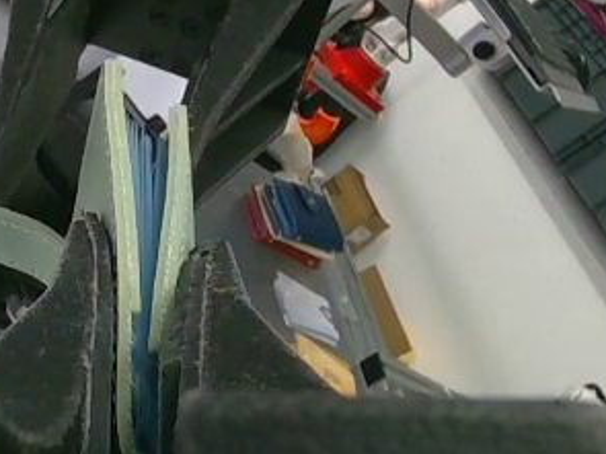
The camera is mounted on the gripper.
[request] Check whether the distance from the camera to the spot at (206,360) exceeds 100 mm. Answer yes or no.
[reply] no
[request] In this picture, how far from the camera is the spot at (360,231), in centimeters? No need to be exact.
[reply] 310
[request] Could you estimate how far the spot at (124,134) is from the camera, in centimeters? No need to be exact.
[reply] 14
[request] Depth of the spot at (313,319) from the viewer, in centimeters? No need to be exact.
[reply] 90
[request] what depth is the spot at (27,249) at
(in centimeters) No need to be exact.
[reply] 18
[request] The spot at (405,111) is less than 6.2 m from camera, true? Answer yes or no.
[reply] yes
